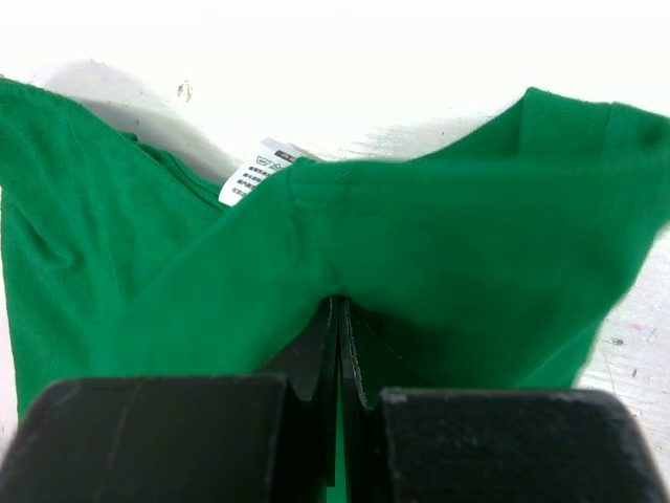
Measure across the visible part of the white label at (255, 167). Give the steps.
Real span ~ 2.9 cm
Endpoints: (220, 193), (287, 145)
Apparent span = sqrt((287 - 220)**2 + (193 - 145)**2) = 82 px
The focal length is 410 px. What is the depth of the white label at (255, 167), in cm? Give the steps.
Distance from the camera = focal length * real span / apparent span = 410 * 2.9 / 82 = 14.5 cm
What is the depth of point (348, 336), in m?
0.104
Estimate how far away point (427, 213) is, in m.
0.121
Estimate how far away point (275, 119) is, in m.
0.149
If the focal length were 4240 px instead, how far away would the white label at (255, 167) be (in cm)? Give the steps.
Distance from the camera = focal length * real span / apparent span = 4240 * 2.9 / 82 = 150.0 cm
